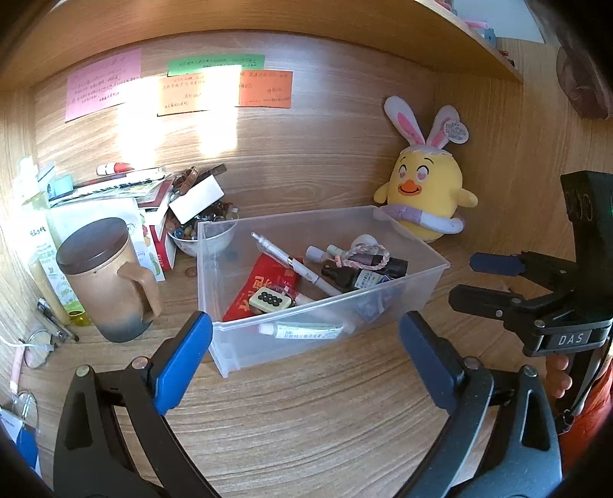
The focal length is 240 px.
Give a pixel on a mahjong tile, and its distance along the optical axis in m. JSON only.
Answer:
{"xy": [270, 301], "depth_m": 0.214}

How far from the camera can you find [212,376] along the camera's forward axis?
182 mm

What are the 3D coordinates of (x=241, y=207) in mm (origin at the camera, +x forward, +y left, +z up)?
(386, 110, 69)

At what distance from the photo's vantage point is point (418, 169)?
0.35 m

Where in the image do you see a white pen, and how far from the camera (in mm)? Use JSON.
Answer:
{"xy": [295, 264], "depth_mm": 266}

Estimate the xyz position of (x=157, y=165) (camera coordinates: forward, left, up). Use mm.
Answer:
(295, 230, 127)

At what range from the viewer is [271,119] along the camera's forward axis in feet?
1.08

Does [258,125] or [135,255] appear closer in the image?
[135,255]

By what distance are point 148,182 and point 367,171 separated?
384 mm

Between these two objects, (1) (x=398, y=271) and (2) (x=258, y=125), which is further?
(2) (x=258, y=125)

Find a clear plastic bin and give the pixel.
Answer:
(418, 293)

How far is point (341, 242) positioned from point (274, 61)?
30.6 cm

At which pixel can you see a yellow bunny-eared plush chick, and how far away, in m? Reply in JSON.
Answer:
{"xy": [422, 199], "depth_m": 0.349}

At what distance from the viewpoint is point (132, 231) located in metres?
0.21

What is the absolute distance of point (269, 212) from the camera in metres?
0.41

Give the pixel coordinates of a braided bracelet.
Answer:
[362, 255]

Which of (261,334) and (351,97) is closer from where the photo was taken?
(261,334)

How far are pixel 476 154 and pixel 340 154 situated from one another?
0.27 meters

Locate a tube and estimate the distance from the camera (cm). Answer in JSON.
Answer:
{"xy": [303, 330], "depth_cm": 18.8}

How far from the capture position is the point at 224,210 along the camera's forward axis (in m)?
0.33

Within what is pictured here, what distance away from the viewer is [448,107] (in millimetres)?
343

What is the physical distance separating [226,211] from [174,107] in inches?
7.24

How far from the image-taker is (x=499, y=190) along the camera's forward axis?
0.999ft
